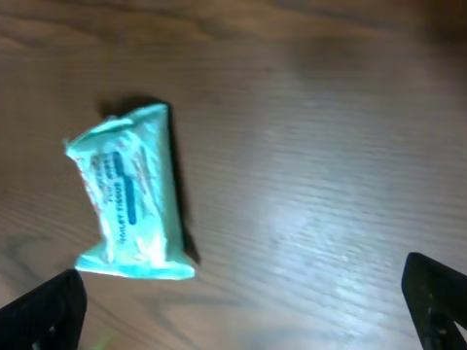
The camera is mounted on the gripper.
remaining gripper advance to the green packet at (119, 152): 118 millimeters
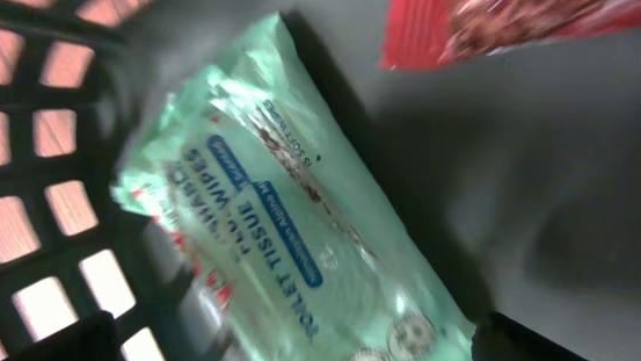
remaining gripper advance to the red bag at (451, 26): 22 millimeters
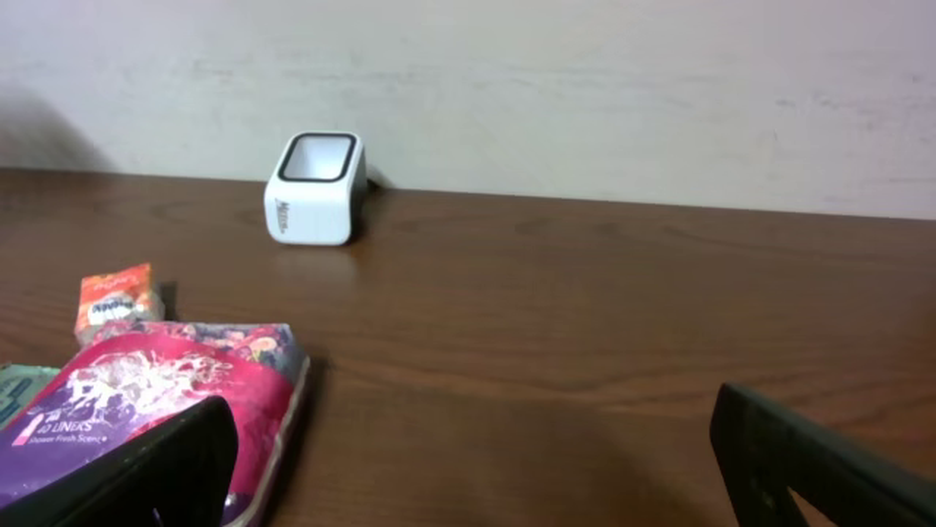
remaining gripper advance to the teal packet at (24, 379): 152 millimeters
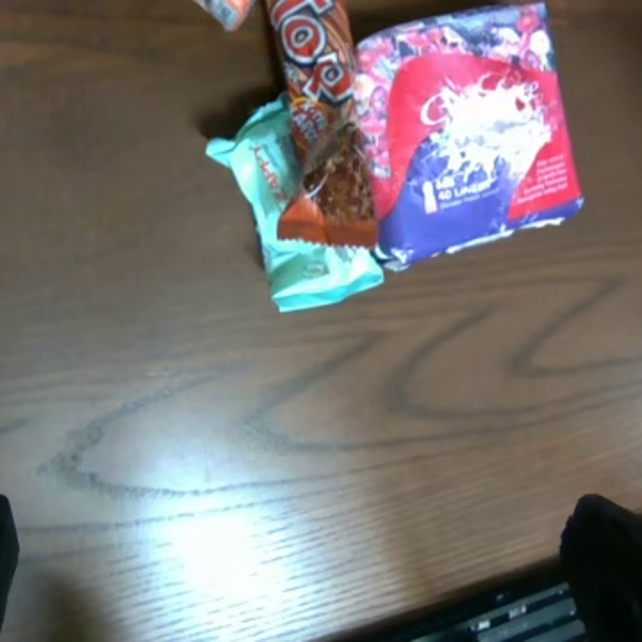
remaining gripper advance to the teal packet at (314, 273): 225 millimeters
